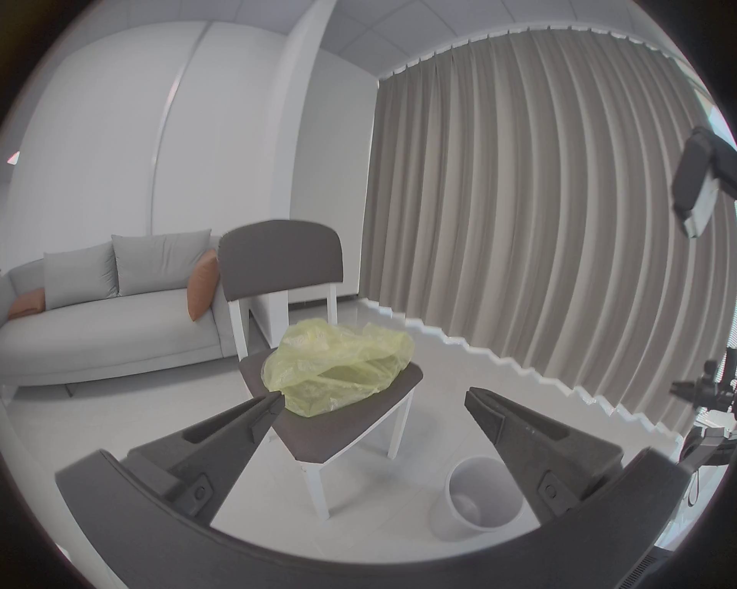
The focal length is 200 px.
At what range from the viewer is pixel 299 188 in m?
1.705

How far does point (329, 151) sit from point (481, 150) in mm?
1457

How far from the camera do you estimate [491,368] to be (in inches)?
48.35

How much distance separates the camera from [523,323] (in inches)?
47.10

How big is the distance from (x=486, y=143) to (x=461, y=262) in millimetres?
980

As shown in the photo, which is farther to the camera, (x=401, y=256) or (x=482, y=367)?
(x=401, y=256)

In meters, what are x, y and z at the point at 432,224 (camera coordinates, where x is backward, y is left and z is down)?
(-1.676, -0.566, -0.636)

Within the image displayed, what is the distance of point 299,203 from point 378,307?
1.395 meters

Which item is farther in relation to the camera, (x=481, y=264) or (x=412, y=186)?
(x=412, y=186)

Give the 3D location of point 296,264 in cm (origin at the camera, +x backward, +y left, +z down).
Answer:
(-57.1, 21.8, -9.4)

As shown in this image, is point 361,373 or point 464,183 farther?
point 464,183

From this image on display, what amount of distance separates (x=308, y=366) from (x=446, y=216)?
5.249 feet

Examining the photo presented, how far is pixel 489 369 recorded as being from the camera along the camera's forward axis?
1226mm

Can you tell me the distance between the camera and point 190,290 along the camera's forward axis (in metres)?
0.729

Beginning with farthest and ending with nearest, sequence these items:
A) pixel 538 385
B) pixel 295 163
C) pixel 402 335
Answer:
1. pixel 295 163
2. pixel 538 385
3. pixel 402 335

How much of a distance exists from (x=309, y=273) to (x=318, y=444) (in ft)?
1.548

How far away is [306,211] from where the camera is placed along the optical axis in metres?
1.815

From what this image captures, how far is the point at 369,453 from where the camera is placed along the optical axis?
65.0 cm

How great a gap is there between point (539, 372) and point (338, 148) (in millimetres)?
2714

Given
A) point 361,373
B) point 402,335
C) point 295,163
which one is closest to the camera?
point 361,373

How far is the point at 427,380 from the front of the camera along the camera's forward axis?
3.662ft

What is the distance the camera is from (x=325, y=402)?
34.9 cm

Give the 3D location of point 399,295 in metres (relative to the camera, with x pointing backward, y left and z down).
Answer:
(-2.014, -0.311, -0.003)
